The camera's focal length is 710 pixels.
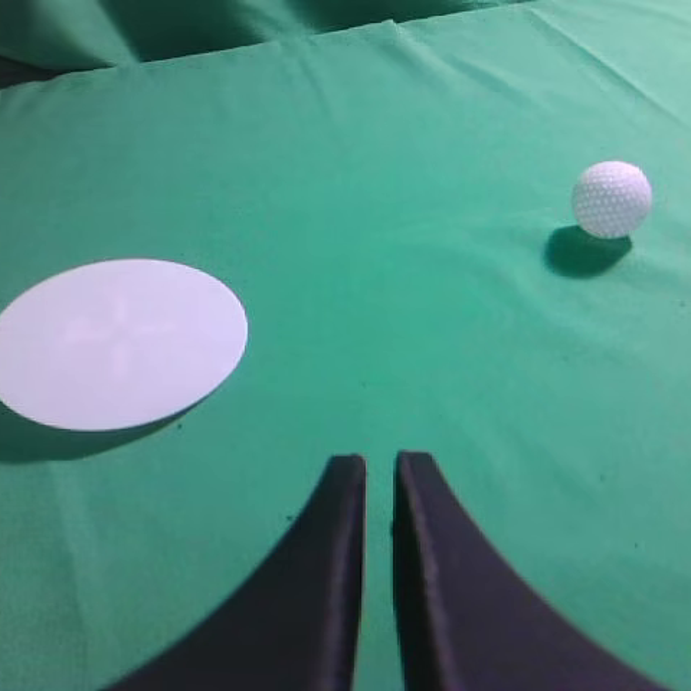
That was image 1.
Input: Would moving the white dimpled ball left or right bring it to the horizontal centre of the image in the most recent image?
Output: Left
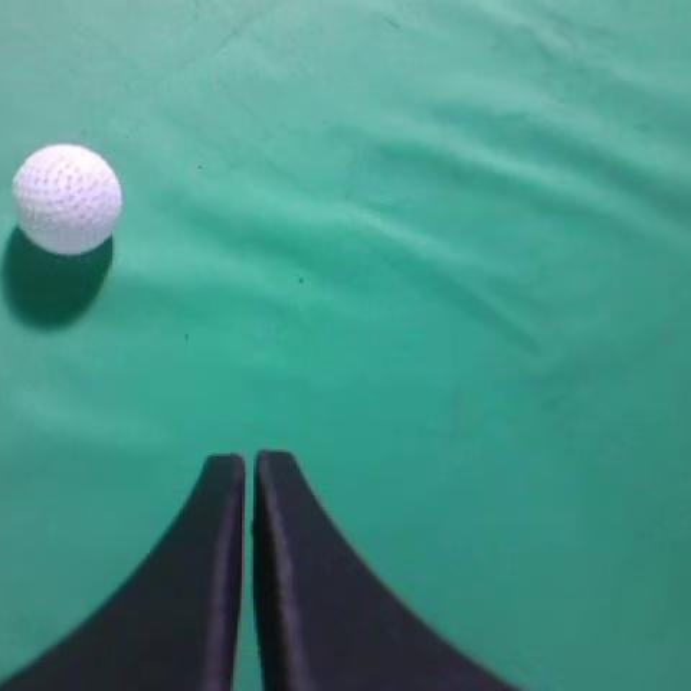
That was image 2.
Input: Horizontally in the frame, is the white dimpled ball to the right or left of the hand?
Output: Left
